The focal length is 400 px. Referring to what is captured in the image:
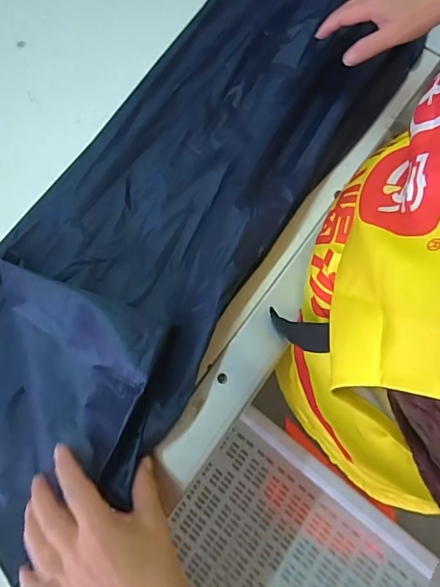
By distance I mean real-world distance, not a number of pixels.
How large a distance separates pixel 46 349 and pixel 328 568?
3.500ft

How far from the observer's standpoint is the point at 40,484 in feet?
1.25

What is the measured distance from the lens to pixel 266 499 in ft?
3.97

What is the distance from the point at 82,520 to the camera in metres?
0.35

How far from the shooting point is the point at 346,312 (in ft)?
0.95

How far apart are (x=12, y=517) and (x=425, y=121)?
1.552ft

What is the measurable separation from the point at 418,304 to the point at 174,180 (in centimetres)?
31.8

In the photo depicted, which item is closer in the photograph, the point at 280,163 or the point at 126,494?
the point at 126,494

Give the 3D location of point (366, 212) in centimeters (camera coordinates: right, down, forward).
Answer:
(9.9, -6.1, 27.7)

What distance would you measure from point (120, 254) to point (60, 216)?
0.265 feet

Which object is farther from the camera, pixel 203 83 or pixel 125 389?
pixel 203 83

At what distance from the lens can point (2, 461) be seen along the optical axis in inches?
16.30

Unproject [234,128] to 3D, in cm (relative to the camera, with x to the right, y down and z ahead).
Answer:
(1.7, -21.0, 46.5)

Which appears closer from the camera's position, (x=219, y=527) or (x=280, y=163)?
(x=280, y=163)

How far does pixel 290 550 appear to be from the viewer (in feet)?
3.94

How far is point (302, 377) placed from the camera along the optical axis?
18.23 inches

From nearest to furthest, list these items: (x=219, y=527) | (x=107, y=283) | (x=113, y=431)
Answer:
1. (x=113, y=431)
2. (x=107, y=283)
3. (x=219, y=527)

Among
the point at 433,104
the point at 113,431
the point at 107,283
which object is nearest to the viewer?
the point at 433,104

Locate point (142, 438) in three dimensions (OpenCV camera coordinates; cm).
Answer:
(-7.3, 11.9, 40.2)

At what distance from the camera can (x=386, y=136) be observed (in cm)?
49.7

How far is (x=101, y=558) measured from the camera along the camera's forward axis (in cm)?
34.0

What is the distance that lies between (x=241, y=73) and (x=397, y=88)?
0.21m

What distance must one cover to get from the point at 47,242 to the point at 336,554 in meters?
1.12
